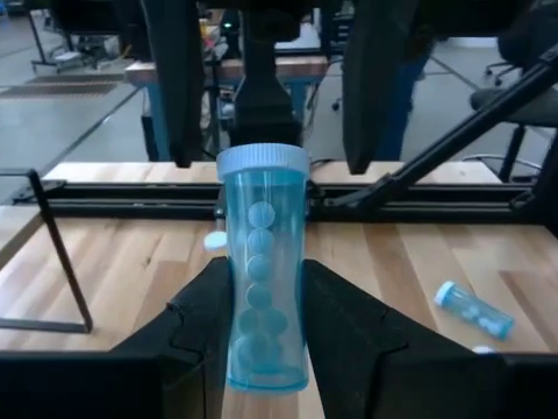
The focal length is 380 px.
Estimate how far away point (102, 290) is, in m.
0.426
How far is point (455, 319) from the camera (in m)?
0.360
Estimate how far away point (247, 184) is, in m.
0.108
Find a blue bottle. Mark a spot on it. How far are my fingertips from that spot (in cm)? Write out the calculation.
Where the fingertips would meet: pixel (272, 278), depth: about 11.0 cm
Blue bottle: pixel (262, 169), depth: about 10.8 cm
Ahead = object depth - fingertip depth = 10.8 - 11.0 = -0.2 cm
Right of the fingertips: about -0.3 cm
Down from the fingertips: about -3.1 cm
Total distance = sqrt(ahead^2 + right^2 + down^2) = sqrt((-0.2)^2 + (-0.3)^2 + (-3.1)^2) = 3.1 cm
